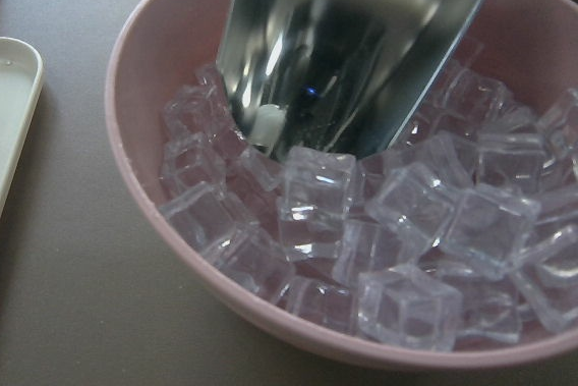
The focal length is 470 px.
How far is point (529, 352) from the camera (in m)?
0.12
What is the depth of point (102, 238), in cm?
23.1
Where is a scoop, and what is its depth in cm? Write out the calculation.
Location: (309, 21)
Edges: (225, 29), (465, 29)
Apparent span = 465 - 225 = 240 px
True span ~ 9.6 cm
Depth = focal length * true span / apparent span = 470 * 9.6 / 240 = 18.8 cm
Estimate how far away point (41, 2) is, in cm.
34.2
